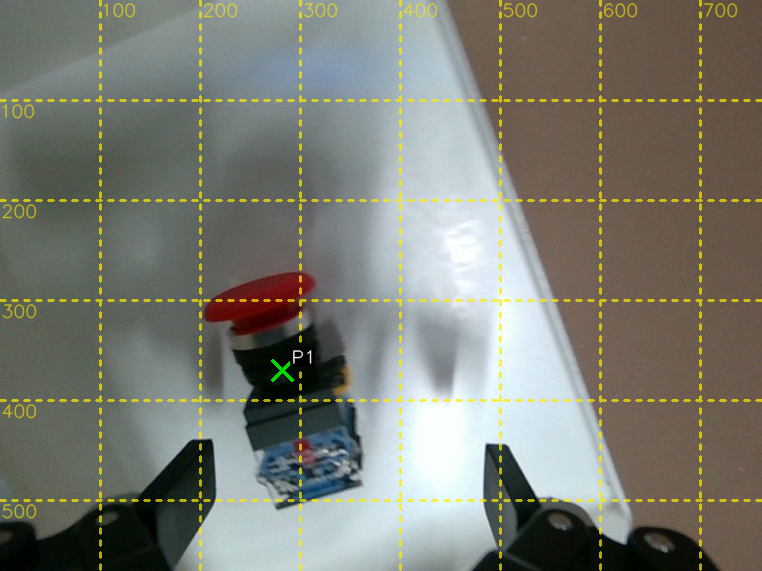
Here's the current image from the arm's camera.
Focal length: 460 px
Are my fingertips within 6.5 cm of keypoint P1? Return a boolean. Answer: True
